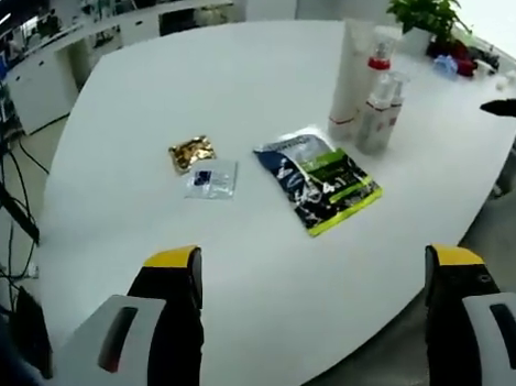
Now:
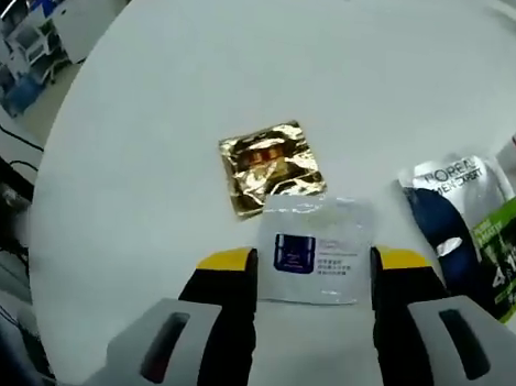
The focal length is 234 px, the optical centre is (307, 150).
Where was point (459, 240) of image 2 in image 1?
[292, 170]
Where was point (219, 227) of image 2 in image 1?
[170, 179]
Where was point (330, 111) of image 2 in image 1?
[221, 127]
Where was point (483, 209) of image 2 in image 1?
[309, 156]
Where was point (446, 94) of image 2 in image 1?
[294, 107]
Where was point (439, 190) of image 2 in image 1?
[277, 150]
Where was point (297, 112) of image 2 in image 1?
[205, 130]
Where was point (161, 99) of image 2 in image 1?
[135, 134]
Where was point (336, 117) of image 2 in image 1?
[224, 129]
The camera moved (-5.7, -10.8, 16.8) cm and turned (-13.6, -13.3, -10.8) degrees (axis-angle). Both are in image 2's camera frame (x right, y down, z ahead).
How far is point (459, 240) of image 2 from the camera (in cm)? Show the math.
Same point in image 1: (292, 170)
Lens distortion: too large to triangulate
Depth ≈ 13.2 cm
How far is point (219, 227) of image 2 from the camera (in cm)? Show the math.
Same point in image 1: (170, 179)
Lens distortion: too large to triangulate
Depth ≈ 13.6 cm
